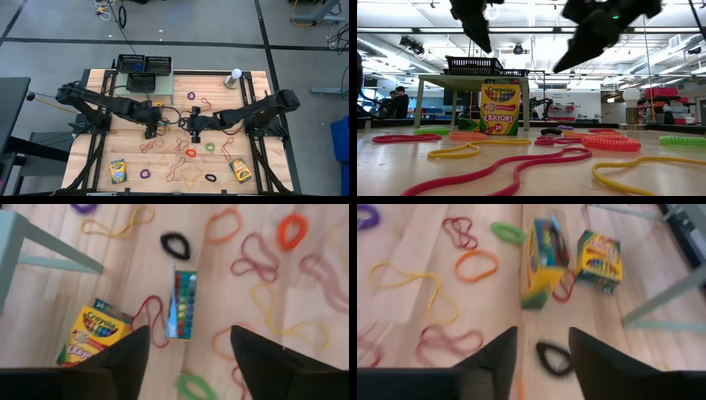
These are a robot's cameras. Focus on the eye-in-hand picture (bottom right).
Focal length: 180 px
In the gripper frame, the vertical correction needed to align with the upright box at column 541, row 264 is three centimetres up.
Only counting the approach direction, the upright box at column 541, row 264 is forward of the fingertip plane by eight centimetres.
